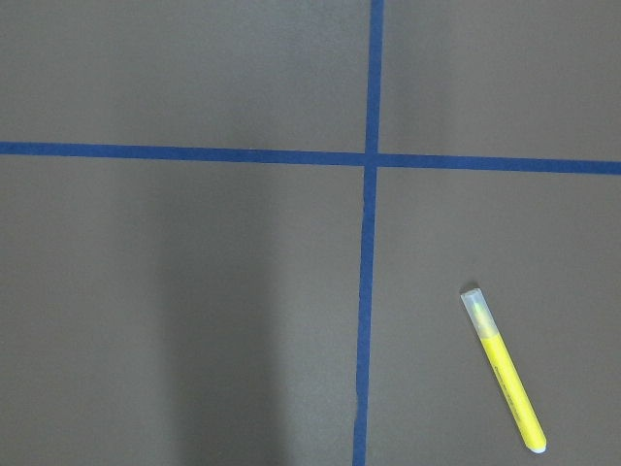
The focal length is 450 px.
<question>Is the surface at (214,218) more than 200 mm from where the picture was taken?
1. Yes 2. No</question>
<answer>1</answer>
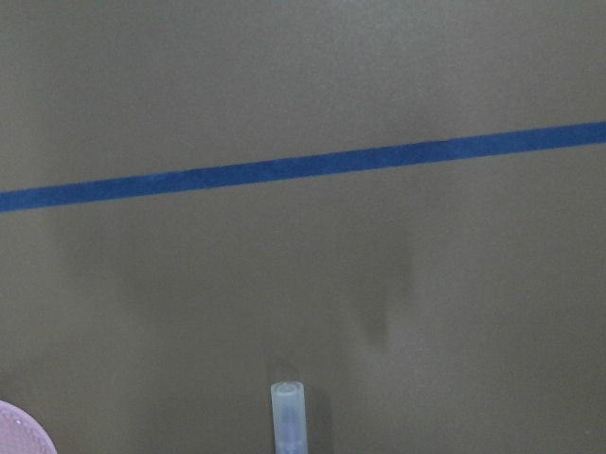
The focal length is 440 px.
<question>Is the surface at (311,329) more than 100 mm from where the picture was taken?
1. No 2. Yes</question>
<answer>2</answer>
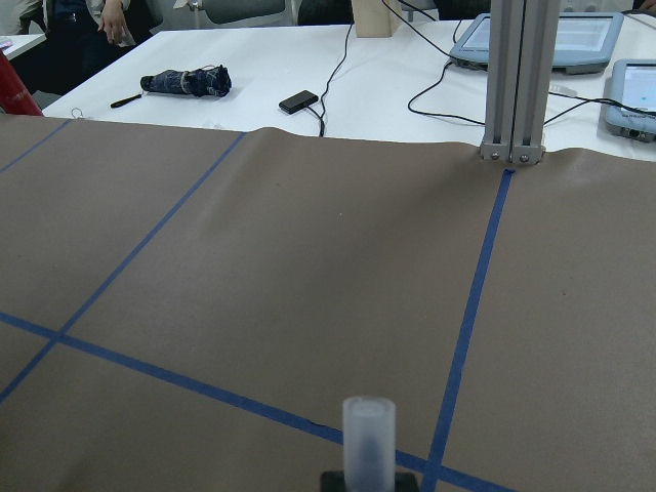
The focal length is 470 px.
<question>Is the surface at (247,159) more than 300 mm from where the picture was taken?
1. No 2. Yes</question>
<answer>2</answer>
